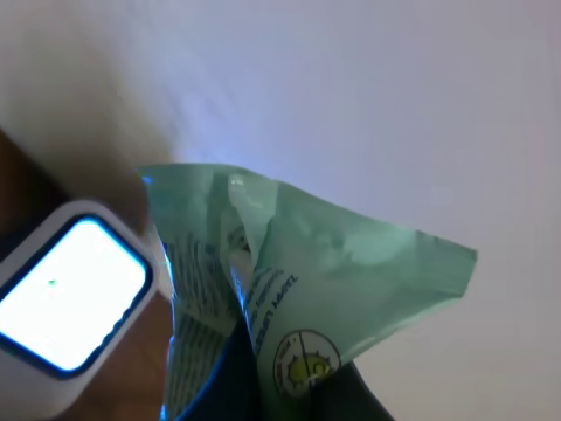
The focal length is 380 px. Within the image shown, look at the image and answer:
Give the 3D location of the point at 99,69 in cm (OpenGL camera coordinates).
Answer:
(-11.2, 8.8, -23.3)

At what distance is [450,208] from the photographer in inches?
9.78

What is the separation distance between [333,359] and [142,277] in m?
0.21

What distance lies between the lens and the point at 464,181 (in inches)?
9.18

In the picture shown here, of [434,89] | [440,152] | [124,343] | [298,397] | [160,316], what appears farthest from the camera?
[160,316]

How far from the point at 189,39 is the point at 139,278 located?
155 millimetres

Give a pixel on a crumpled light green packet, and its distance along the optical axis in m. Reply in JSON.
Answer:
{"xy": [293, 281], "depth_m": 0.084}

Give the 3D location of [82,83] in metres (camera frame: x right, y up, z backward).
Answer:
(-0.128, 0.082, -0.243)

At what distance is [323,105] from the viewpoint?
0.22 m

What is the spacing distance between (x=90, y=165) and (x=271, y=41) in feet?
0.58

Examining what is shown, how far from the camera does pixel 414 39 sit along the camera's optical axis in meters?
0.19

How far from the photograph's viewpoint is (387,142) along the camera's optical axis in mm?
223

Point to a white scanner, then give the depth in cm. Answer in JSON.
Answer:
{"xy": [60, 297], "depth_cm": 21.9}

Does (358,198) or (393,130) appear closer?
(393,130)

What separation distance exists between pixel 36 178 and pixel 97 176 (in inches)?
1.96

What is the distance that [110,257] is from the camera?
0.785 feet

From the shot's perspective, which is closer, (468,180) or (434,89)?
(434,89)

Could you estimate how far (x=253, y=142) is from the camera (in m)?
0.24

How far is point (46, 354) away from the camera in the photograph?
0.21 metres
